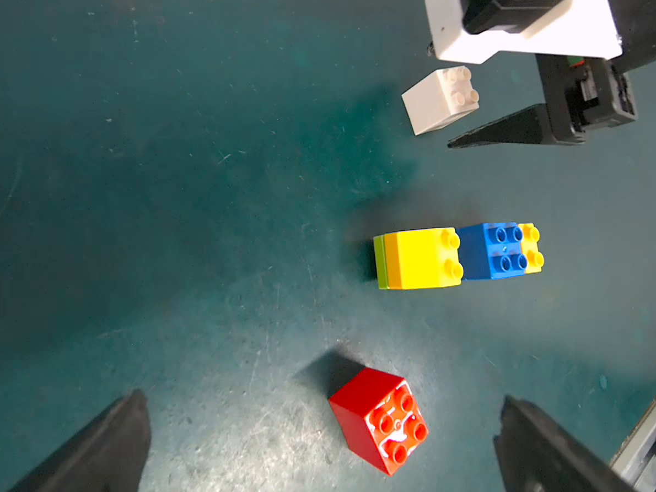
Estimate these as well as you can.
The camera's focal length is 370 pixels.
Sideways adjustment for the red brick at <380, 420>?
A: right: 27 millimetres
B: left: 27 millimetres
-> A
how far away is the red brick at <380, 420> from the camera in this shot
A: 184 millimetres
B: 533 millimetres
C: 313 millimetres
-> A
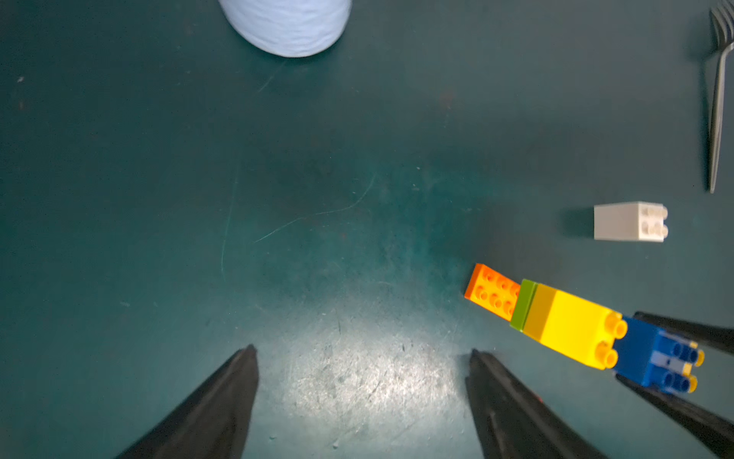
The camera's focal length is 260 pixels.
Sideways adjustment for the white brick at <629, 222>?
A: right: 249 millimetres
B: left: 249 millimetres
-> A
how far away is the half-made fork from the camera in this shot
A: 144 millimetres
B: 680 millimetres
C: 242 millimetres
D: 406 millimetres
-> A
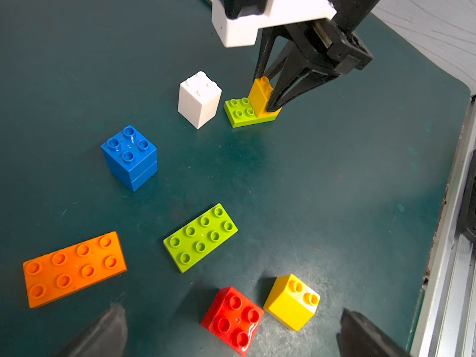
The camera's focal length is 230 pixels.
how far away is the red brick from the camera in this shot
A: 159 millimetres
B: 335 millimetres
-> A
